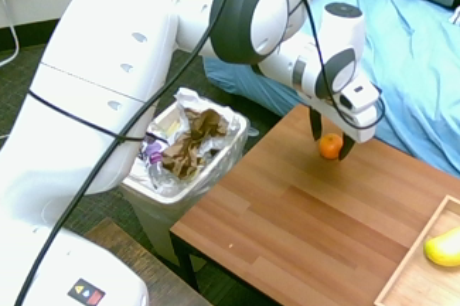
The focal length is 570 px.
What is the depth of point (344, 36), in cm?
97.5
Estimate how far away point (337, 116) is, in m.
1.14
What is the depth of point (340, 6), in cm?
100.3
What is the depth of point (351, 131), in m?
1.13
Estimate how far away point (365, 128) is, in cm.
109.6
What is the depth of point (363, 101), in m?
1.06
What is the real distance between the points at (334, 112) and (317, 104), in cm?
5.1
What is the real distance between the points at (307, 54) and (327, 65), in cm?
4.1
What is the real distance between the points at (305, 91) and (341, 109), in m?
0.16
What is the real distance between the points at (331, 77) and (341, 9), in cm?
13.2
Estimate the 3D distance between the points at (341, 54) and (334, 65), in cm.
2.9
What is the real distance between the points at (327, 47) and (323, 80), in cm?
5.8
